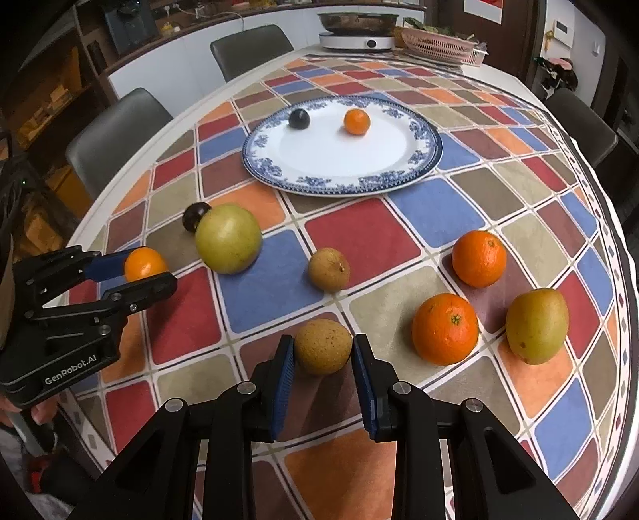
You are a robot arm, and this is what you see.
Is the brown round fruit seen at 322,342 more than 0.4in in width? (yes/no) yes
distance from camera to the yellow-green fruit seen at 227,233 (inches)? 5.9in
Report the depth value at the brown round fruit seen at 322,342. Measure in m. 0.106m
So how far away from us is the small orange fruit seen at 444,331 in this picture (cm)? 11.4cm
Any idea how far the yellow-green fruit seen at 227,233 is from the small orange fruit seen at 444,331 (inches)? 5.6in
